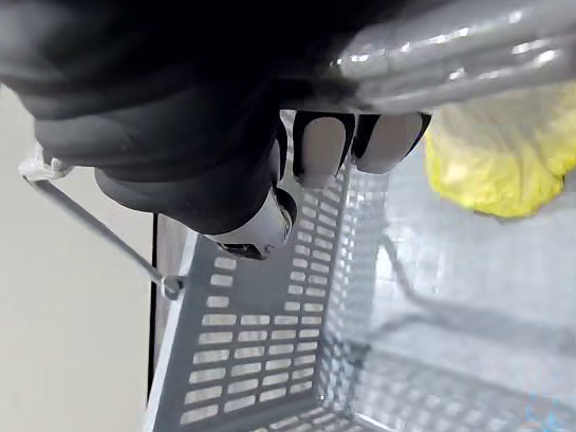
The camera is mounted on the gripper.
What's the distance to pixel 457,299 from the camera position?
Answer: 10.9 in
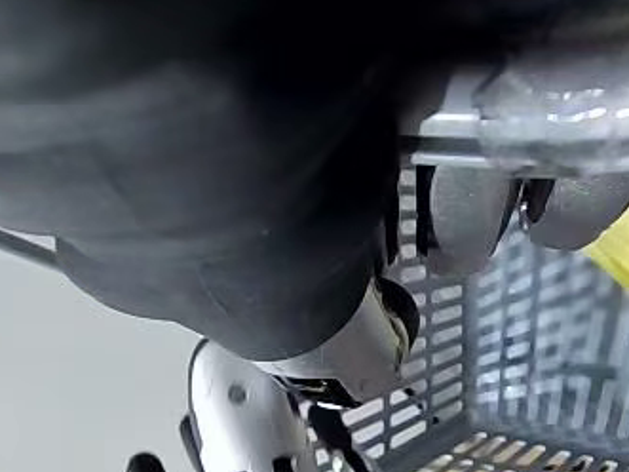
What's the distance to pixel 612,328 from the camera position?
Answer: 13.2 in
